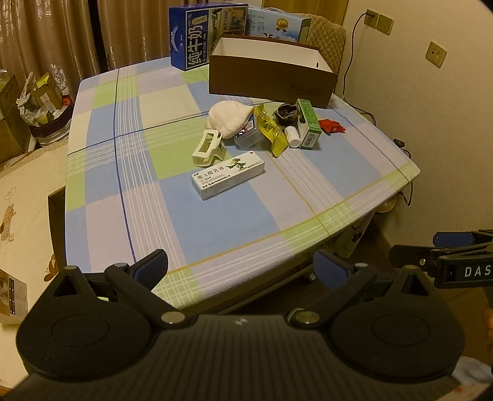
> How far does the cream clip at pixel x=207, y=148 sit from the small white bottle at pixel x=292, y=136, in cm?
17.9 cm
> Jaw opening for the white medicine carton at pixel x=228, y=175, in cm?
4.8 cm
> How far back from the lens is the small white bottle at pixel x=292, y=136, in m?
0.466 m
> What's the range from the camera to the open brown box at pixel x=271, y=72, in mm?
526 mm
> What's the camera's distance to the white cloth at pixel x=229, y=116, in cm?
43.8 cm
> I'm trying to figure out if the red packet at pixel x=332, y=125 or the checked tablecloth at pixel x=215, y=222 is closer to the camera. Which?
the checked tablecloth
